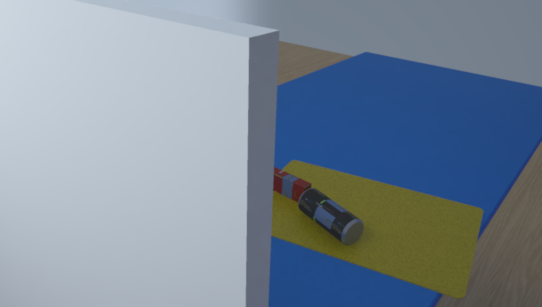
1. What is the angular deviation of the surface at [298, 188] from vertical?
1°.
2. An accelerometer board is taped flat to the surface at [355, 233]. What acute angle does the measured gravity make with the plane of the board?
0°.
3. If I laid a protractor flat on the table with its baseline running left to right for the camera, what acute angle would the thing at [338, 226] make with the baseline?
56°.
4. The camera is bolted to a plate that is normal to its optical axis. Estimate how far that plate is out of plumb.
26°.
